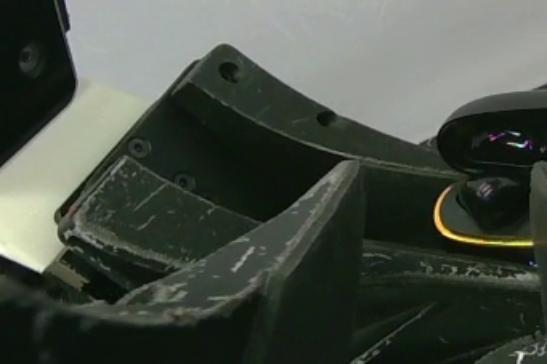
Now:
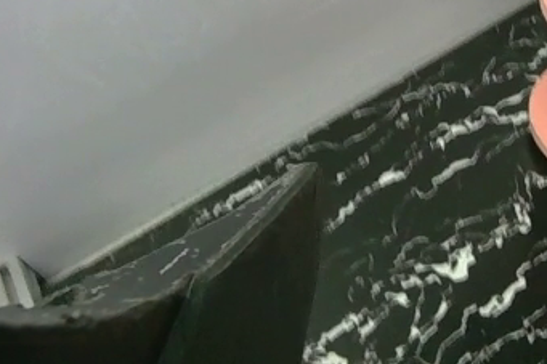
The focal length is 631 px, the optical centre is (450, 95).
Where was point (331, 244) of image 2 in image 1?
hidden
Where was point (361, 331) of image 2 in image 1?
hidden
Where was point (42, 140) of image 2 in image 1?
hidden
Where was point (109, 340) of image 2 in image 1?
on the gripper
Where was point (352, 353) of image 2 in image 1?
hidden
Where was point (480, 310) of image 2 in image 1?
out of view
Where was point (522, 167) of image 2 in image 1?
out of view
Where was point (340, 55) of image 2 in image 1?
[520, 38]
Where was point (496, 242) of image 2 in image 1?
out of view
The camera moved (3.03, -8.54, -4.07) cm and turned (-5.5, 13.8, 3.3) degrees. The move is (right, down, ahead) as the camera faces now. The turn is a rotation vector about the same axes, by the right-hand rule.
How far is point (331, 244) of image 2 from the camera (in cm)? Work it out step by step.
Match in image 1: hidden, so can't triangulate
Depth by eye ≈ 61.5 cm
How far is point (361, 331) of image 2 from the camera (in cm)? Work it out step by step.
Match in image 1: hidden, so can't triangulate
Depth by eye ≈ 55.4 cm
